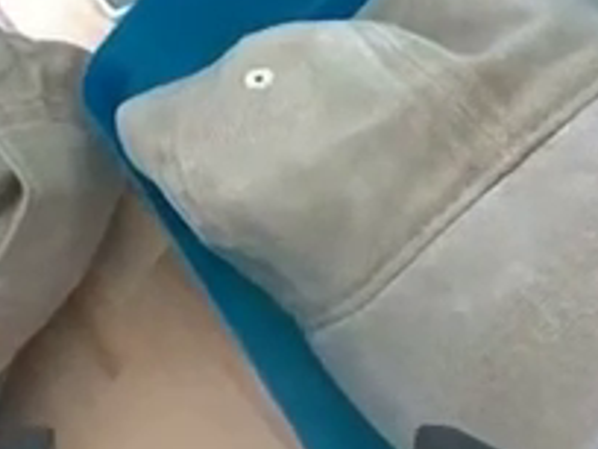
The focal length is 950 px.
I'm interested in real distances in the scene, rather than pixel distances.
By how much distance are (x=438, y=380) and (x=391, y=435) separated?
0.033m

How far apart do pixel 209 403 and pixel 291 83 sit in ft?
0.505

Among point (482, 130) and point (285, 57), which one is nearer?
point (482, 130)

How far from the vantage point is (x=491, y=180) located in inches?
9.67

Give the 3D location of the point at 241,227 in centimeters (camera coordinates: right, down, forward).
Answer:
(-1.7, 0.1, 27.4)

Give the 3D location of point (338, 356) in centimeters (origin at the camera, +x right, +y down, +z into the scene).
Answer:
(1.0, 3.7, 27.0)

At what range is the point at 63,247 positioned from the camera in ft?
1.221

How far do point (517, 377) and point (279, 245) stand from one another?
0.072 m

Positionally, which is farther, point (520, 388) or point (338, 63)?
point (338, 63)

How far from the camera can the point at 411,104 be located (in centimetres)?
25.3

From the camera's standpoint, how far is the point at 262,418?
1.180 ft

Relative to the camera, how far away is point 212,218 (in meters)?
0.284

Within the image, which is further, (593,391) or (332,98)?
(332,98)

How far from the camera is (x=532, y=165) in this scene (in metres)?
0.246

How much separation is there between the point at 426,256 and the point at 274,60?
0.260 feet

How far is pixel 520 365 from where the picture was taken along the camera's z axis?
0.238m

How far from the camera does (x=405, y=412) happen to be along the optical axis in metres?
0.258
